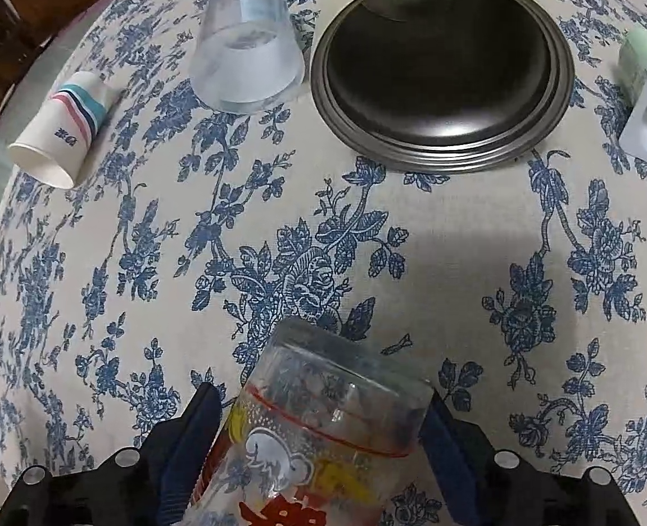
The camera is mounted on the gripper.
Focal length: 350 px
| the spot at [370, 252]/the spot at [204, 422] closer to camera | The spot at [204, 422]. |
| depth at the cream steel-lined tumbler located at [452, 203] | Not in frame. |
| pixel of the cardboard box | Not in the image. |
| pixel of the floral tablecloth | [430, 272] |
